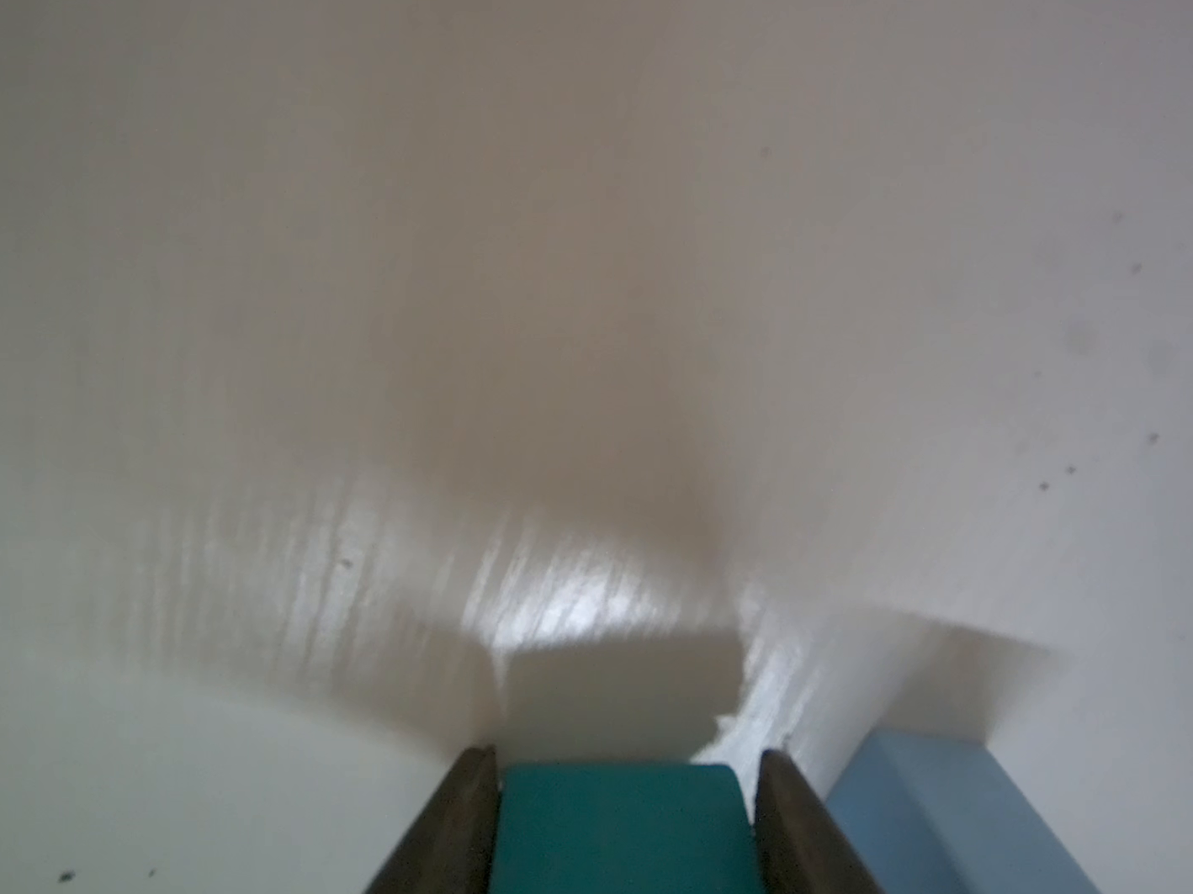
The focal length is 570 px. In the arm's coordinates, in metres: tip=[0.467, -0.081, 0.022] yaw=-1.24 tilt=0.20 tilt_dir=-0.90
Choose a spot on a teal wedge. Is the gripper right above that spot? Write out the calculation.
Teal wedge: pixel (620, 859)
Going straight down, the gripper lands at: (626, 778)
Gap right in the picture ≈ -0.003 m
Gap up in the picture ≈ 0.002 m
Picture right, in the arm's axes = (cos(yaw), sin(yaw)) = (cos(-1.24), sin(-1.24)) = (0.325, -0.946)
Picture up, in the arm's axes = (-sin(yaw), cos(yaw)) = (0.946, 0.325)
Move = gap right × picture right + gap up × picture up = -0.003 × (0.325, -0.946) + 0.002 × (0.946, 0.325) = (0.001, 0.003) m
New position = tip + move = (0.467, -0.081) + (0.001, 0.003) = (0.468, -0.078) m
Length of the move = √(0.001² + 0.003²) = 0.003 m
Lined up (within 0.02 m)? 0.003 < 0.02, so yes
